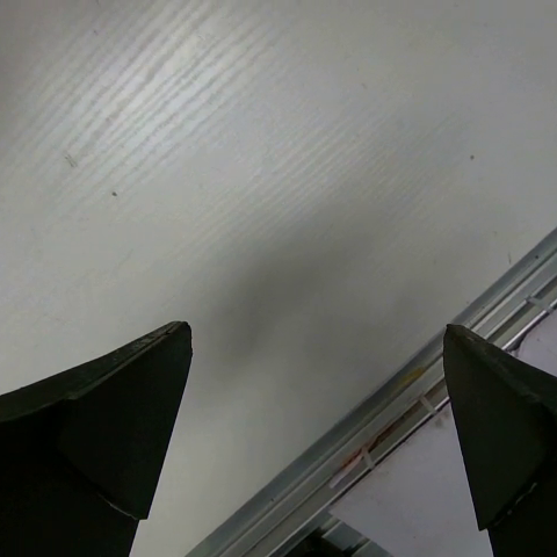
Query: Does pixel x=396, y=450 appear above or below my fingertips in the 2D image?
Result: below
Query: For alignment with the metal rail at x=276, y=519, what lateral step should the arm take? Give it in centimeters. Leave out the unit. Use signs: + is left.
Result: 3.0
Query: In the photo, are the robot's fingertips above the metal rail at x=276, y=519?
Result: yes
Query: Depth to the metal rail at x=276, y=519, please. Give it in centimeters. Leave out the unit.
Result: 29.6
